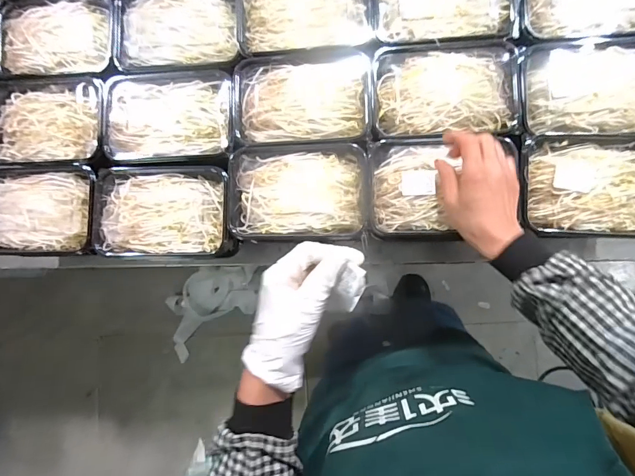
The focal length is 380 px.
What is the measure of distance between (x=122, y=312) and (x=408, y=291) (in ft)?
3.67

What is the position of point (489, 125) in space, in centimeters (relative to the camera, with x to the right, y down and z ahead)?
(22.3, -14.6, 49.1)

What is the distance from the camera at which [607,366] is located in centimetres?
32.8

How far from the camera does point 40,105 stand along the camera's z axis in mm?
543

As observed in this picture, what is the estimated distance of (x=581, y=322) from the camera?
1.134 ft

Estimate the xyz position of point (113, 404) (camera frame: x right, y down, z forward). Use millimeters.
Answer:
(-789, 646, 1465)

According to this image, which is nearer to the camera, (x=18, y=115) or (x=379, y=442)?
(x=379, y=442)

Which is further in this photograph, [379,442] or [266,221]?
[266,221]

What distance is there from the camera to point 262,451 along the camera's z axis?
0.33m

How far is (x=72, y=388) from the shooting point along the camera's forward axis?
144.0 centimetres

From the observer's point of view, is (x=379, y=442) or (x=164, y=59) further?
(x=164, y=59)

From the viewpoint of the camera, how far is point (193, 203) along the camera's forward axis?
1.674 feet

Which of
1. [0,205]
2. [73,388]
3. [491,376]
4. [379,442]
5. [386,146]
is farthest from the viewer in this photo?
[73,388]

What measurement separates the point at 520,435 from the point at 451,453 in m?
0.05

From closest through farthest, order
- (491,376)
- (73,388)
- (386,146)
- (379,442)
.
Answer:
(379,442)
(491,376)
(386,146)
(73,388)

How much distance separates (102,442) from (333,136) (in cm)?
149.8

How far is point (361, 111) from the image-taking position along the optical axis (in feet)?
1.64

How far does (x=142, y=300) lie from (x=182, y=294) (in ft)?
0.82

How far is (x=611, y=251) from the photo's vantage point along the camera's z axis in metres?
0.56

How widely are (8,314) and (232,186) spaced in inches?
57.97

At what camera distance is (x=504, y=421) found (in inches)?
11.40

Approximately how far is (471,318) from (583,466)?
3.728 ft

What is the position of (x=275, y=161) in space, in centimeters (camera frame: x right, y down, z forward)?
(-5.6, -10.3, 50.7)
